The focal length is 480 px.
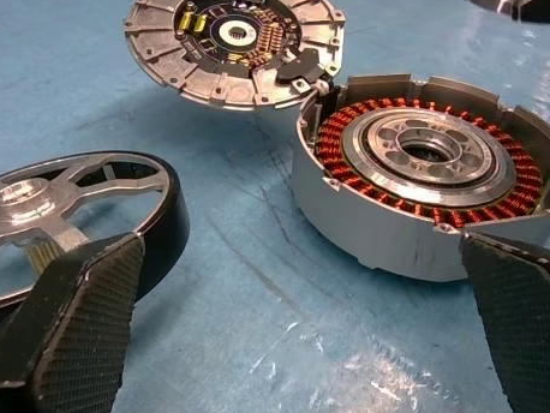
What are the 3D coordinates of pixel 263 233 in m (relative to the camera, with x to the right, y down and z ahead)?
(-0.004, 0.010, 0.169)

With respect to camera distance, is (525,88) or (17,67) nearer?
(17,67)

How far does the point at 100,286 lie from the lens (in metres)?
0.08

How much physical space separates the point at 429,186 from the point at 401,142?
0.03 meters

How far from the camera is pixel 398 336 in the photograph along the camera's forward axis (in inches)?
5.52

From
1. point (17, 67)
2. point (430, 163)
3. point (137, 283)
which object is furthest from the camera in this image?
point (17, 67)

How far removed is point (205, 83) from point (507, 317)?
0.14m

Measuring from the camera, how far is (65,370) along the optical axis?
66mm

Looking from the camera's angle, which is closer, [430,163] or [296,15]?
[430,163]

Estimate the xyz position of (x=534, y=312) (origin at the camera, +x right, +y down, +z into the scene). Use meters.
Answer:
(0.043, 0.018, 0.078)

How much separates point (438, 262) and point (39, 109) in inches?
7.50

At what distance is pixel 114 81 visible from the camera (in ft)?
0.81

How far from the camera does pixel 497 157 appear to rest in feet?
0.55

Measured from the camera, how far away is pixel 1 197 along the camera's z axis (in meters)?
0.13

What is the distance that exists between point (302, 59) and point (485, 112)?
7.7cm

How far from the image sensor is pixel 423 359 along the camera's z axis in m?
0.14

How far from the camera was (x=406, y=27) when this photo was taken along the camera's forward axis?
33.7cm

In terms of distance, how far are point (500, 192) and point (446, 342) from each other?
0.05 meters

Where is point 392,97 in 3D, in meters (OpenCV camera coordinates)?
(0.050, -0.047, 0.204)

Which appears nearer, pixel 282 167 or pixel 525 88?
pixel 282 167

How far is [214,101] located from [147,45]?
4.0cm

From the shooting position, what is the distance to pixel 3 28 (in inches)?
11.30

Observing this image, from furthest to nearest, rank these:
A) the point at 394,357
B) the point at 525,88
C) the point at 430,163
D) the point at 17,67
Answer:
the point at 525,88
the point at 17,67
the point at 430,163
the point at 394,357
